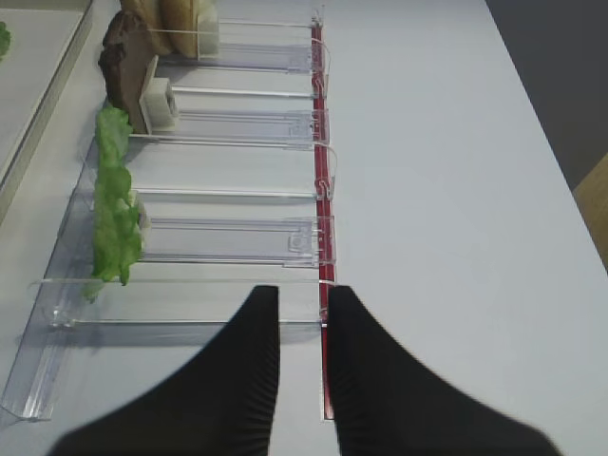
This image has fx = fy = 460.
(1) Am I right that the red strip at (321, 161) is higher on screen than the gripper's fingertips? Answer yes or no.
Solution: Yes
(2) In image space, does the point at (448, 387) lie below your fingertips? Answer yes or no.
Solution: Yes
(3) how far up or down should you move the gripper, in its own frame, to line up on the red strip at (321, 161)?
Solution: Down: 3.2 centimeters
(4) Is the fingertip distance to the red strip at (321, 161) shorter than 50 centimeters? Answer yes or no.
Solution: Yes
